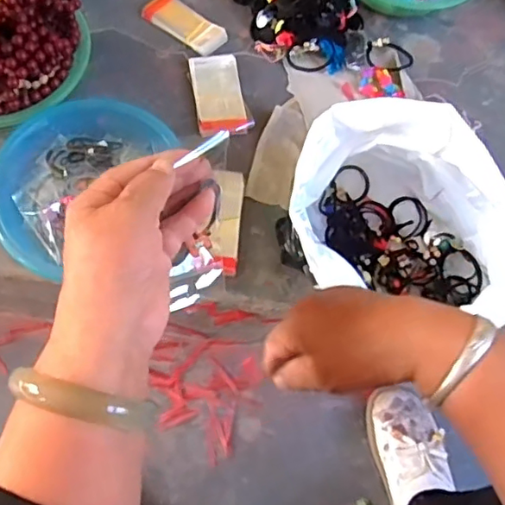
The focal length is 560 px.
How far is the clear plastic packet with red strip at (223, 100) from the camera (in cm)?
76.8
